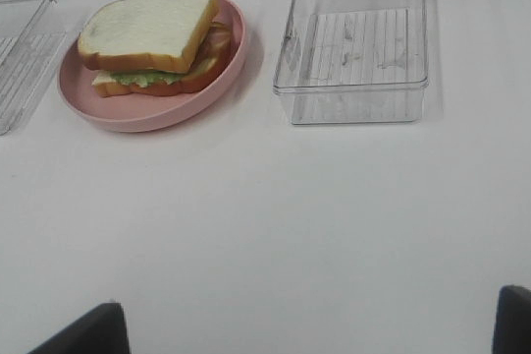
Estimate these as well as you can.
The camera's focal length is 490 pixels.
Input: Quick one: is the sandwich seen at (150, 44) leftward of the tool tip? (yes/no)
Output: yes
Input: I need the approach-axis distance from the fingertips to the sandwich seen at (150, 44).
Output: around 0.411 metres
